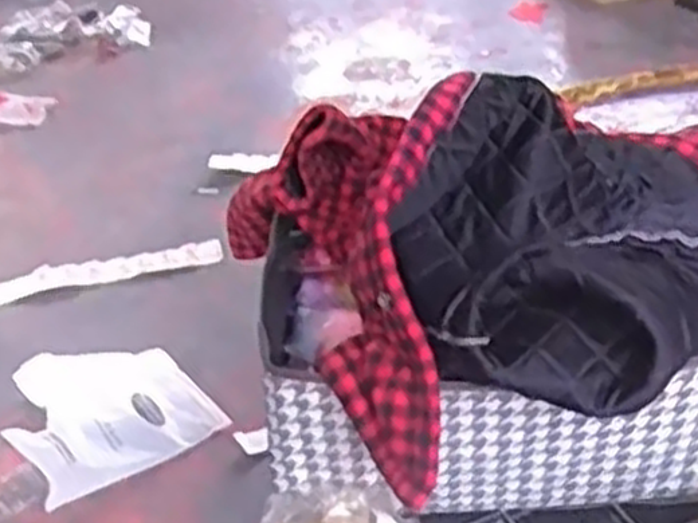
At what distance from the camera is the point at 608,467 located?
0.849 metres

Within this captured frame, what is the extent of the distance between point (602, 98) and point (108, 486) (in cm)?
133.4

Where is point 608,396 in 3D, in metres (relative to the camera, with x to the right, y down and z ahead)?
(0.184, 0.095, 0.714)

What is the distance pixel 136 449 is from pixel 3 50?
5.661 ft

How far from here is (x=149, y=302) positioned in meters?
1.583

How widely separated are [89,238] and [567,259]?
120.7cm

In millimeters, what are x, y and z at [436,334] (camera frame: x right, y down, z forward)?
(63, 52, 725)

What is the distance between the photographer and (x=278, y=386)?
80.3 cm

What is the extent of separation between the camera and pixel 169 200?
1864 millimetres

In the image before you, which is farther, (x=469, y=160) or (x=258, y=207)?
(x=258, y=207)

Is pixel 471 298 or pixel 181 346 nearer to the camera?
pixel 471 298

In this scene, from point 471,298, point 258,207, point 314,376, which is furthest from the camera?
point 258,207

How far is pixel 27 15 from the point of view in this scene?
2698mm

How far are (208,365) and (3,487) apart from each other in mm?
346

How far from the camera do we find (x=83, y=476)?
3.971ft

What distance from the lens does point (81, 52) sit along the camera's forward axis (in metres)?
2.497

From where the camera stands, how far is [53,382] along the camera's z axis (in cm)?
138.6

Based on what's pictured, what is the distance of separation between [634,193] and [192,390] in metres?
0.744

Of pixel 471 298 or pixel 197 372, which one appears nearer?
pixel 471 298

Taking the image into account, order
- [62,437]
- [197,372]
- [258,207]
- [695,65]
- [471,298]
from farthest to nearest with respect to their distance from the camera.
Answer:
[695,65]
[197,372]
[62,437]
[258,207]
[471,298]

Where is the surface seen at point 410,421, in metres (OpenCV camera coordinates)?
(0.044, 0.114, 0.721)

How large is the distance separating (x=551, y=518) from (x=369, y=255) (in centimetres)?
34.8

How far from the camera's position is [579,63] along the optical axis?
89.66 inches
